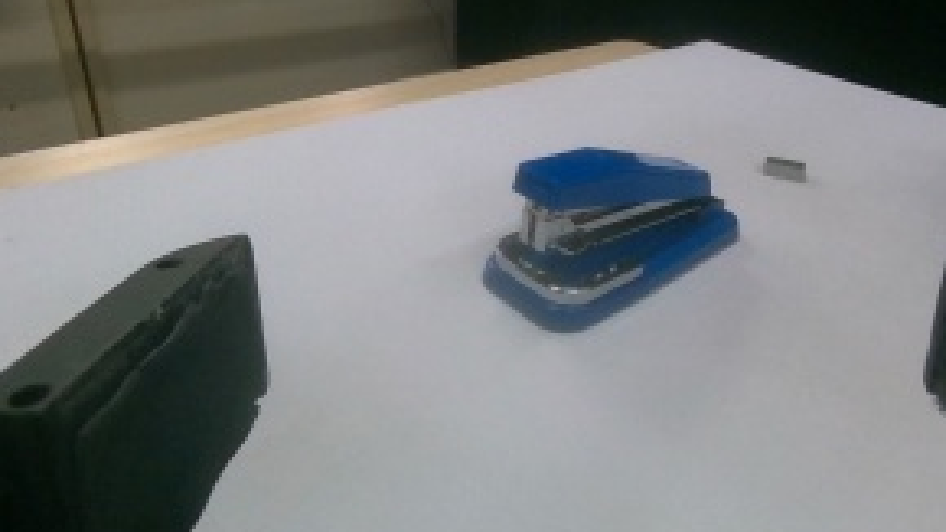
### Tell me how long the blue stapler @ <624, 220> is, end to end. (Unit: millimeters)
~108 millimeters

